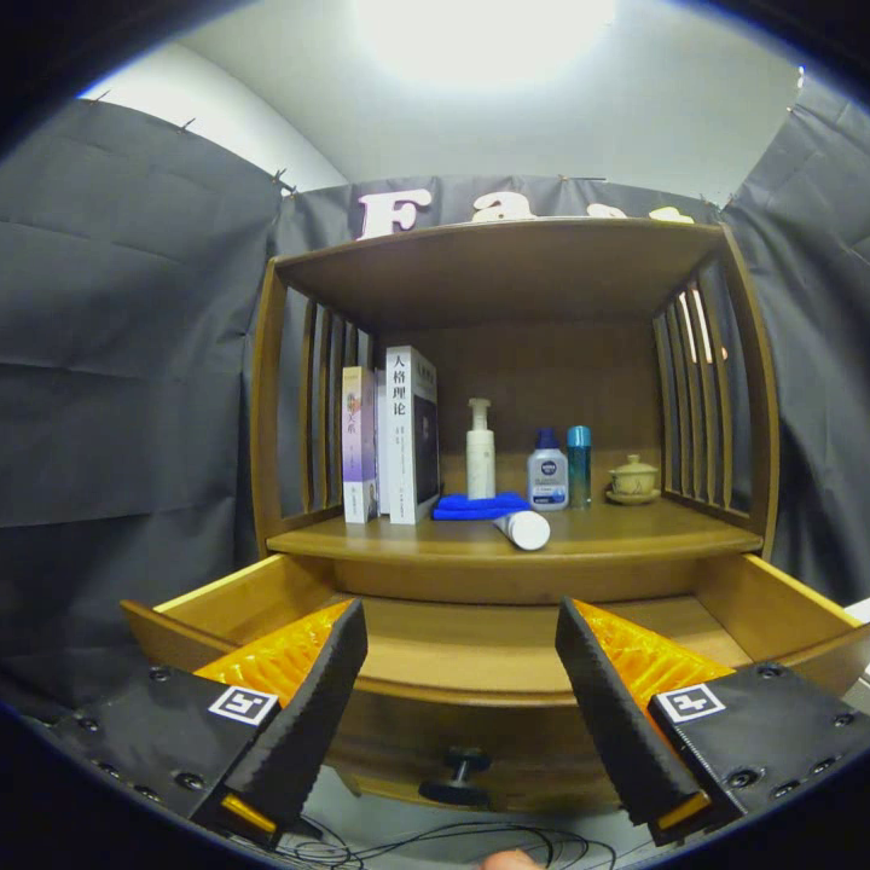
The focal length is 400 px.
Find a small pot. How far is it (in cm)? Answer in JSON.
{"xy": [632, 479], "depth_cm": 57.0}
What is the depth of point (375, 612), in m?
0.44
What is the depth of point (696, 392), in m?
0.50
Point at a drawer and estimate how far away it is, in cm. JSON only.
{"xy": [423, 714], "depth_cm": 15.7}
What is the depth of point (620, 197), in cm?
141.5
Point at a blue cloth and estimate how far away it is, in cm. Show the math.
Position in the image: (454, 509)
Edges: (434, 508), (528, 504)
Span in the image = sqrt((528 - 434)^2 + (508 - 504)^2) = 94 px
True span: about 13.2 cm
Distance from the camera = focal length * true span / span in the image = 400 * 13.2 / 94 = 56.2 cm
